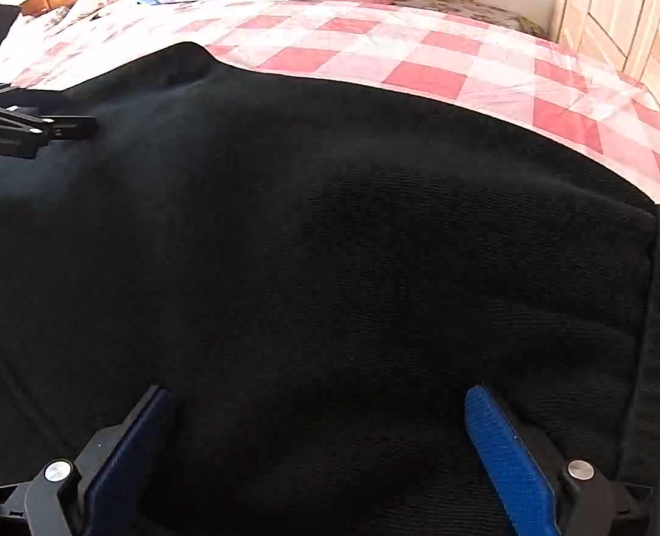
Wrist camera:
Quick one: pixel (363, 275) or pixel (117, 93), which is farther out from the camera?
Answer:
pixel (117, 93)
Let me know the depth of pixel (409, 224). Round it.
Answer:
approx. 5 in
How far is pixel (195, 384) from me, looking through this camera? Round it.
Answer:
approx. 5 in
Depth to pixel (493, 262), please. Round it.
Answer:
approx. 5 in
distance camera pixel (552, 191)
Round it.
Answer:
approx. 5 in
Pixel (195, 384) and pixel (493, 262): distance? Round it.
Answer:
approx. 4 in
So how far away from us is pixel (380, 403) in this picture? Round it.
Answer:
approx. 4 in
What is the true 3D distance from pixel (409, 224) to pixel (363, 275)? Round it.
Answer:
approx. 1 in
